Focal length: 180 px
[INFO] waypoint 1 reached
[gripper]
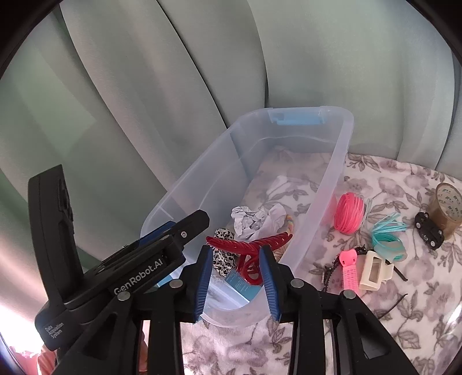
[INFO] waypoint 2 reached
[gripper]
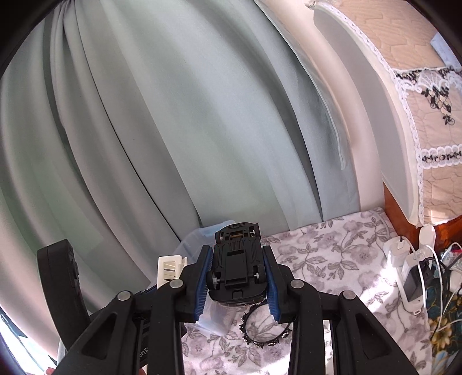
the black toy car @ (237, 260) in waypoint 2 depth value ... 10.6 centimetres.
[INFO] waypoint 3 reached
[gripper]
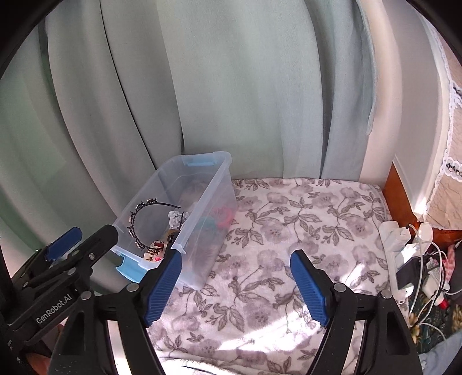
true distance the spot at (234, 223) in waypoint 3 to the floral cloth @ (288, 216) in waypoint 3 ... 14.3 centimetres.
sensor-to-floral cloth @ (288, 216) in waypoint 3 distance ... 42.9 centimetres.
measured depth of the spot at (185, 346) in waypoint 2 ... 35.5 centimetres.
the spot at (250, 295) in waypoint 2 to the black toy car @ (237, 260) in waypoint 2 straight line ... 2.5 centimetres.
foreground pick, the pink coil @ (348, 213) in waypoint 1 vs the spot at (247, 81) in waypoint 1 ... The pink coil @ (348, 213) in waypoint 1.
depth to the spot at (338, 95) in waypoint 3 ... 27.0 centimetres.
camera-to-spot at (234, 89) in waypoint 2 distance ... 34.4 centimetres.
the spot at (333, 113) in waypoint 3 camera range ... 31.3 centimetres.
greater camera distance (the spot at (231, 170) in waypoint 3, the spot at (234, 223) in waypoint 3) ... The spot at (231, 170) in waypoint 3.
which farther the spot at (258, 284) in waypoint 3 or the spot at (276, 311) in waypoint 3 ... The spot at (258, 284) in waypoint 3.
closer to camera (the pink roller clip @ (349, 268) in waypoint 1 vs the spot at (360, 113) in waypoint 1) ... The pink roller clip @ (349, 268) in waypoint 1.
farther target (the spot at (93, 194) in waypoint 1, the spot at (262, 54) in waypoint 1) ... The spot at (93, 194) in waypoint 1.
